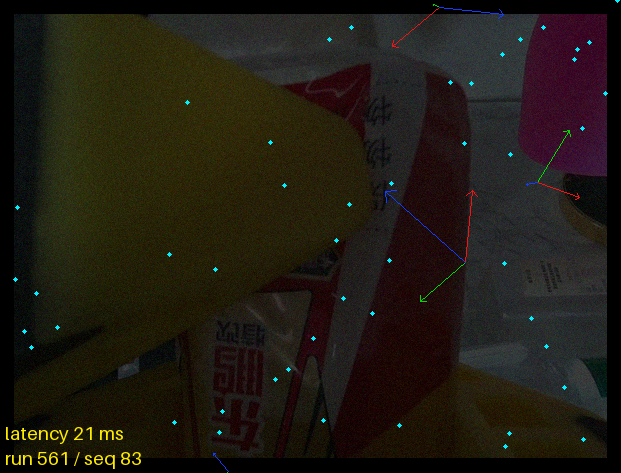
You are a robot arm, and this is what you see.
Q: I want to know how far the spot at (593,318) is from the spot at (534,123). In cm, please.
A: 12.9cm
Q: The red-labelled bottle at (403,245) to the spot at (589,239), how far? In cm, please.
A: 34.9cm
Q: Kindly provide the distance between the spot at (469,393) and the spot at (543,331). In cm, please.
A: 20.8cm
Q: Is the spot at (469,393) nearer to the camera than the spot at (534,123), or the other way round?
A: The spot at (469,393)
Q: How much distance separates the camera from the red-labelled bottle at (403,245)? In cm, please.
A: 5.2cm
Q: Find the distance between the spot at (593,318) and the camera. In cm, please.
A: 22.4cm
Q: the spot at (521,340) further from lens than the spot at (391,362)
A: Yes
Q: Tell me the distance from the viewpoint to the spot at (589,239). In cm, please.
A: 31.4cm
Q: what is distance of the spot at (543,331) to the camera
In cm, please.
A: 23.7cm
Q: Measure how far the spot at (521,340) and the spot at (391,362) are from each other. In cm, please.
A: 22.4cm
